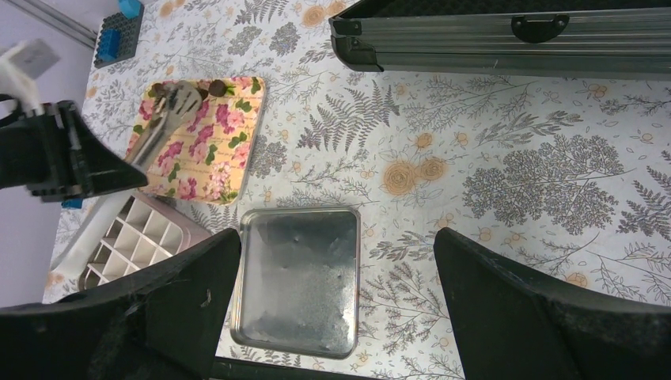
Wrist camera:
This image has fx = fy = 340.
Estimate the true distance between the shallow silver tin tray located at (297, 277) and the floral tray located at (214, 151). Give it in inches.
~10.3 in

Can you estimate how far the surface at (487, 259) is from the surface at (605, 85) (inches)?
~14.9 in

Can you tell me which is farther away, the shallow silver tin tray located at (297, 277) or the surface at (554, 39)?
the shallow silver tin tray located at (297, 277)

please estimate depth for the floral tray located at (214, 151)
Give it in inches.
~22.3 in

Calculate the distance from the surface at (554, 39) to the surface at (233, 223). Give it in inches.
~17.8 in

